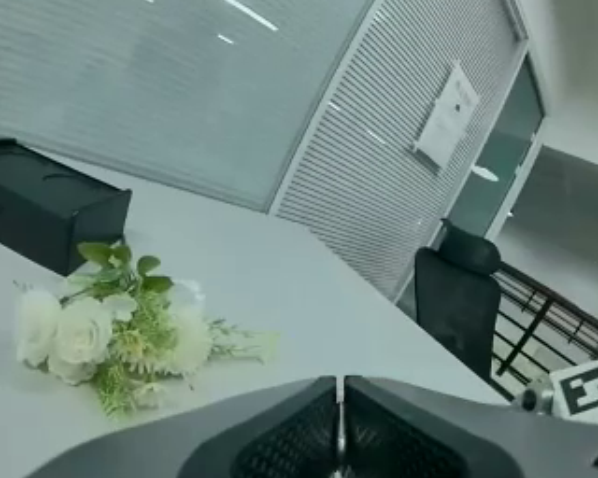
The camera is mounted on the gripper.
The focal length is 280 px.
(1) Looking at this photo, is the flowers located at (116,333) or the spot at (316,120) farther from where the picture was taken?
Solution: The spot at (316,120) is farther.
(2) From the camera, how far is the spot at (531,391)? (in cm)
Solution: Its depth is about 15.8 cm.
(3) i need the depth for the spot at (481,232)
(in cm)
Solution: Somewhere near 207.3 cm.
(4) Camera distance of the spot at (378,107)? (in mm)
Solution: Depth: 1030 mm.
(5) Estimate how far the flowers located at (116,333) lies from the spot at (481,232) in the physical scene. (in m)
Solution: About 2.517 m apart.
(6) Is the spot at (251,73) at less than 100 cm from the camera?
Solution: yes
